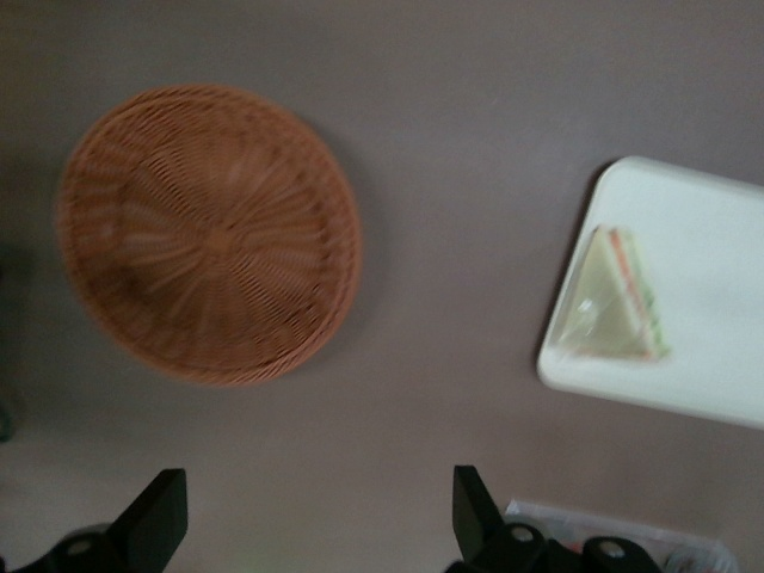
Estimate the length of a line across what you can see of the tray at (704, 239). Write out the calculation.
Physical size ≈ 27.8 cm
Edges: (647, 406), (693, 172)
Size in pixels = √((693 - 647)² + (406 - 172)²) = 238 px
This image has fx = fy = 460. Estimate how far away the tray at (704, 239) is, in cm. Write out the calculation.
Depth = focal length × physical size / size in pixels = 460 × 27.8 / 238 = 53.7 cm
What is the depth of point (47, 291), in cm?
51.0
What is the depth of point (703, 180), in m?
0.50
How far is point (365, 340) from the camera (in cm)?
53.6
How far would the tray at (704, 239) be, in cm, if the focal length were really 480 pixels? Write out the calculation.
Depth = focal length × physical size / size in pixels = 480 × 27.8 / 238 = 56.1 cm
